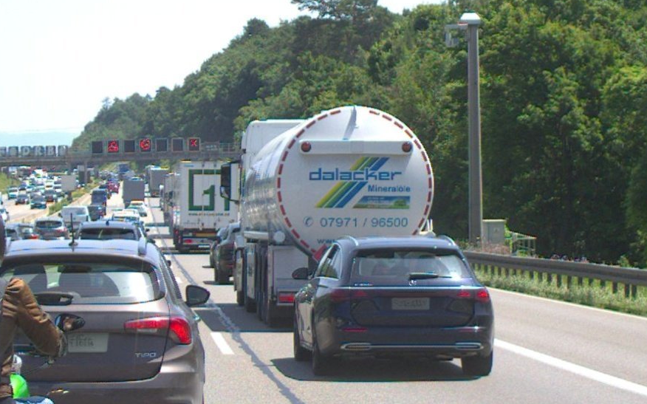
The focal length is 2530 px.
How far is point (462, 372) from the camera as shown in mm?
27306

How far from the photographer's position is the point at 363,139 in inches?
1484

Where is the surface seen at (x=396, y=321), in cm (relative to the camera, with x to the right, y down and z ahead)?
(73, 120, 2553)

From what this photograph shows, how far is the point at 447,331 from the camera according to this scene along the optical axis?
25572 mm

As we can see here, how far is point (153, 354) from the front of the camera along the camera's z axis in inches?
630

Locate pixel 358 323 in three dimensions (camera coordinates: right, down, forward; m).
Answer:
(0.35, 1.21, 25.51)

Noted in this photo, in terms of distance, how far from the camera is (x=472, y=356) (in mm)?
26551

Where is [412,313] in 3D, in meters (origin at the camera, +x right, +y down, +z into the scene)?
(0.90, 1.12, 25.58)

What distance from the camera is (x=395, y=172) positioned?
1485 inches

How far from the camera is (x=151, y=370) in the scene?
1600 cm

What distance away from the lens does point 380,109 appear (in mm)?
37908

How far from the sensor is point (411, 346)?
25.5 m
